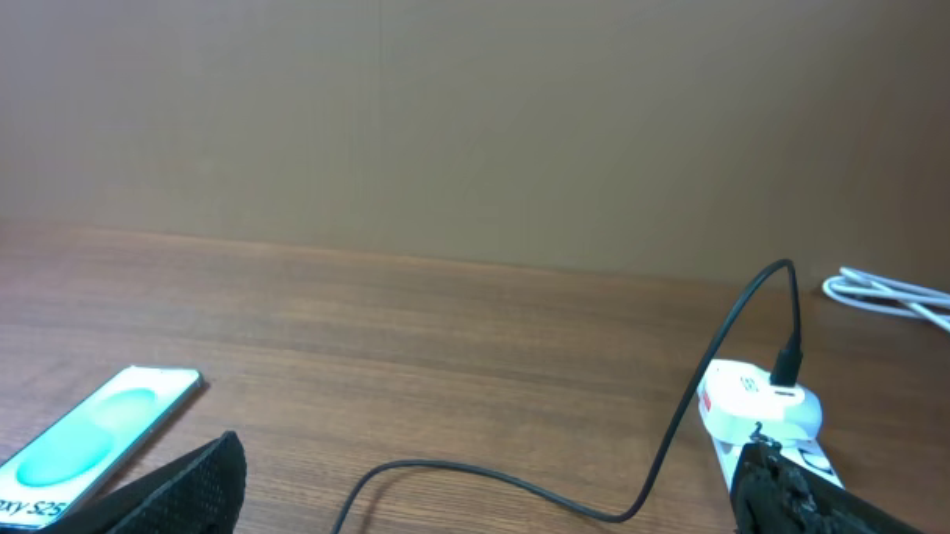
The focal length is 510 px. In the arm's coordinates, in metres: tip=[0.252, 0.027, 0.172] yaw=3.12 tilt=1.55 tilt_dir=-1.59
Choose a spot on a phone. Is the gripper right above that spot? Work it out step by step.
Phone: at (52, 475)
Spot straight below the gripper: below the picture
Offset right in the picture ≈ -0.262 m
Offset up in the picture ≈ 0.152 m
Picture right, in the arm's axes = (cos(yaw), sin(yaw)) = (cos(3.12), sin(3.12)) = (-1.000, 0.022)
Picture up, in the arm's axes = (-sin(yaw), cos(yaw)) = (-0.022, -1.000)
Move = offset right × picture right + offset up × picture up = -0.262 × (-1.000, 0.022) + 0.152 × (-0.022, -1.000) = (0.259, -0.158) m
Goal = tip + move = (0.252, 0.027) + (0.259, -0.158) = (0.511, -0.131) m
Distance to move = √(0.259² + (-0.158)²) = 0.303 m
Lined up (within 0.02 m)? 0.303 ≥ 0.02, so no
